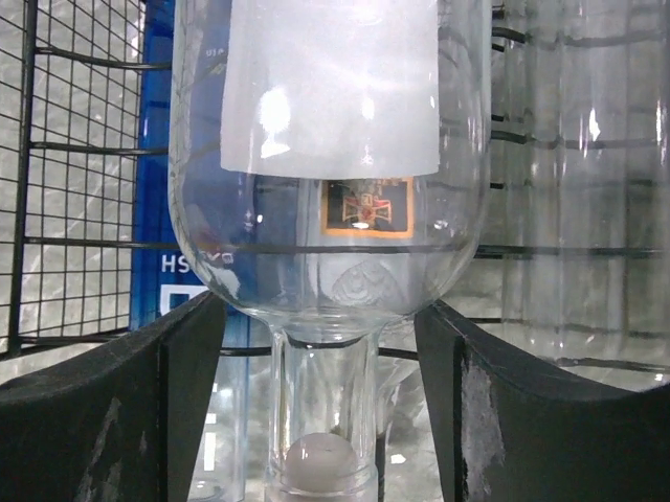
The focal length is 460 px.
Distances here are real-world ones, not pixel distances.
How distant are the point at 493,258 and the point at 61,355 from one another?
0.999ft

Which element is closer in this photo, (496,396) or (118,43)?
(496,396)

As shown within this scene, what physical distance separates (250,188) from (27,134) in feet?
0.455

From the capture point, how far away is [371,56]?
10.1cm

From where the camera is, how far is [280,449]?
13.2 cm

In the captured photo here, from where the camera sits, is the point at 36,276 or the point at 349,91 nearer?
the point at 349,91

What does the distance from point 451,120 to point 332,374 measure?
74 millimetres

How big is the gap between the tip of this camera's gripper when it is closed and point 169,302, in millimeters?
108

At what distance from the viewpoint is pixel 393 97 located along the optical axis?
103 mm

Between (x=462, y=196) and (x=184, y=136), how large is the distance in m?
0.072

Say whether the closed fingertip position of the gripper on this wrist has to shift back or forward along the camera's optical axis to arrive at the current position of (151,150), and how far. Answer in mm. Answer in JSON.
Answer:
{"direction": "forward", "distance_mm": 77}

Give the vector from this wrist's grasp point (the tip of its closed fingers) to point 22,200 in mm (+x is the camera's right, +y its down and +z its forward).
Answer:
(-124, -39, 37)

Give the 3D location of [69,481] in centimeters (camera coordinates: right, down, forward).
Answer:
(-3.9, 3.4, 6.7)

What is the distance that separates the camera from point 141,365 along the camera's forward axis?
0.091 meters

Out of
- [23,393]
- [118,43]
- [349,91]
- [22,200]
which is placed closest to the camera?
[23,393]

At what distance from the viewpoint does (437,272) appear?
114 mm

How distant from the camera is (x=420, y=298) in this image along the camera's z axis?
0.379 feet

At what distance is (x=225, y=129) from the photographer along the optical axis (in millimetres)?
107

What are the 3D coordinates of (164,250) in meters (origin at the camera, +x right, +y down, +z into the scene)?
(-0.084, 0.000, 0.225)

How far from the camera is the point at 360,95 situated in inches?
4.01

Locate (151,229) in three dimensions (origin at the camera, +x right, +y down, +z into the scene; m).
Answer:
(-0.092, -0.011, 0.227)

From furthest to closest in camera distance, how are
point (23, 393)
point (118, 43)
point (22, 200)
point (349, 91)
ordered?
point (118, 43) > point (22, 200) > point (349, 91) > point (23, 393)

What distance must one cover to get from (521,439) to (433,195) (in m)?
0.060

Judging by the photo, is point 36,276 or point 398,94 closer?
point 398,94

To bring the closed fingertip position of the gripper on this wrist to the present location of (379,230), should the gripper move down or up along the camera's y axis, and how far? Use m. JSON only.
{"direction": "up", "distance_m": 0.023}

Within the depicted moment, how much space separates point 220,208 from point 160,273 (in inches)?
5.17

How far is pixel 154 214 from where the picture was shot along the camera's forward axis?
0.227 metres
